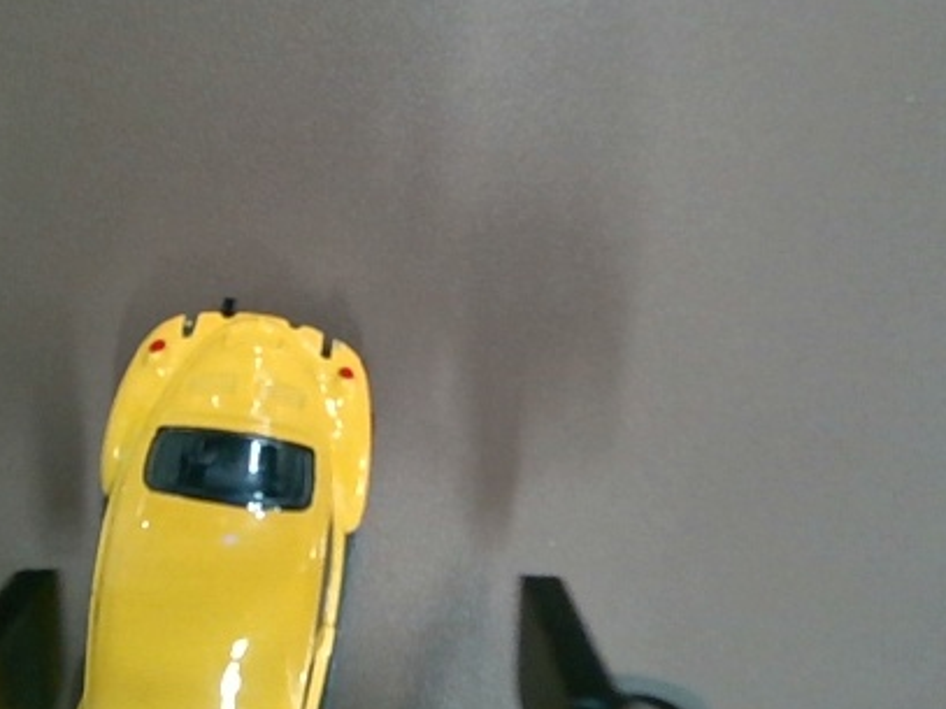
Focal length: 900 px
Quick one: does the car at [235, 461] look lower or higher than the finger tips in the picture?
Higher.
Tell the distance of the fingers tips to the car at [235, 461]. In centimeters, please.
3.9 cm.
